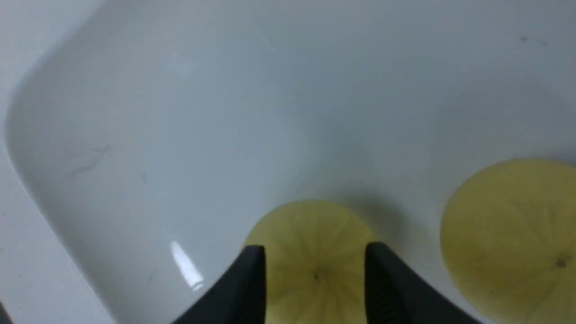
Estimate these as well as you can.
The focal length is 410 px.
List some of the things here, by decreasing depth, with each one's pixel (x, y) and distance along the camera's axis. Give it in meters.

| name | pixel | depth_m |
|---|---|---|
| yellow round disc | [315, 250] | 0.132 |
| yellow round disc | [508, 233] | 0.122 |

